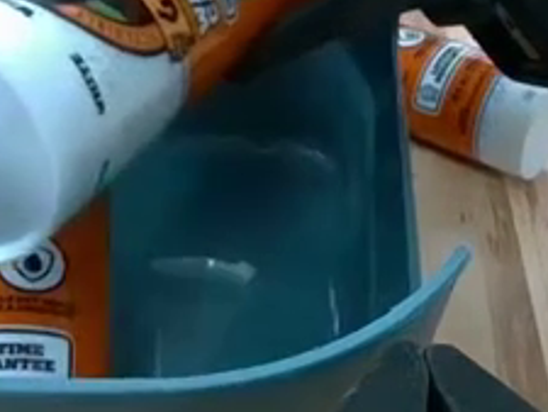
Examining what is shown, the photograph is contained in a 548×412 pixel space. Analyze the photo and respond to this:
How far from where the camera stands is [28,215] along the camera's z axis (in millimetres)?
160

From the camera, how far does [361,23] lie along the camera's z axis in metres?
0.241

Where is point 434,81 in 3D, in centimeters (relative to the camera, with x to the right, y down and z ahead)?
(7.7, -5.9, 37.3)

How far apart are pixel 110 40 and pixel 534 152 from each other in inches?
9.53

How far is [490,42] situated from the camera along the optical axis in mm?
278

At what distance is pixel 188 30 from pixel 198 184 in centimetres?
16.5

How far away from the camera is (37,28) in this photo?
160mm

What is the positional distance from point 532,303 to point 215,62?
16.6cm

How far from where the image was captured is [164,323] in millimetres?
295

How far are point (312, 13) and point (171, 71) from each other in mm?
66

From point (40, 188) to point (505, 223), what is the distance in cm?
24.1

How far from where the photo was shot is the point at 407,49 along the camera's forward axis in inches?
15.02

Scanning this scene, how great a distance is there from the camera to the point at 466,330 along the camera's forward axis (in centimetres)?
28.9

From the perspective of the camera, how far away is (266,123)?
0.372 m

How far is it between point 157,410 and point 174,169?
257mm

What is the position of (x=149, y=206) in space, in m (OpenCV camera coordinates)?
(-0.052, 0.000, 0.348)

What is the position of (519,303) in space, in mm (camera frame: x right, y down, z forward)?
(98, 38, 302)

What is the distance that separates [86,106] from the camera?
163 millimetres
